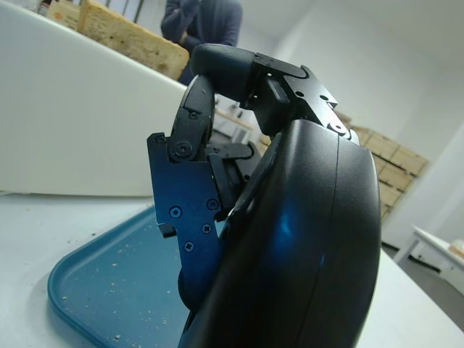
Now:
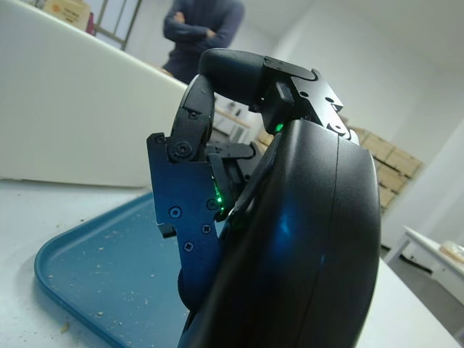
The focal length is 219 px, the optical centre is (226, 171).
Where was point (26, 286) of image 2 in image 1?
[39, 309]
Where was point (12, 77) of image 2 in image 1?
[20, 90]
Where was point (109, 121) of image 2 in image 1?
[118, 131]
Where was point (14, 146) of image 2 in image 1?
[22, 160]
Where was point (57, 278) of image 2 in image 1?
[71, 300]
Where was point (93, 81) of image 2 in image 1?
[103, 91]
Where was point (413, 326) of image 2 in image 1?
[431, 332]
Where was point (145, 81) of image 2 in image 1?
[155, 89]
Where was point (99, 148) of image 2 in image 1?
[109, 159]
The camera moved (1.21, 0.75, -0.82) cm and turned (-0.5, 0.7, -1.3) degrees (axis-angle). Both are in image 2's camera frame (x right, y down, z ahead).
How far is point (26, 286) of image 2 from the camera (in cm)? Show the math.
Same point in image 1: (39, 309)
Lens distortion: too large to triangulate
Estimated depth ≈ 14.7 cm
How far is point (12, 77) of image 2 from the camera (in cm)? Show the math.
Same point in image 1: (20, 90)
Lens distortion: too large to triangulate
Estimated depth ≈ 17.4 cm
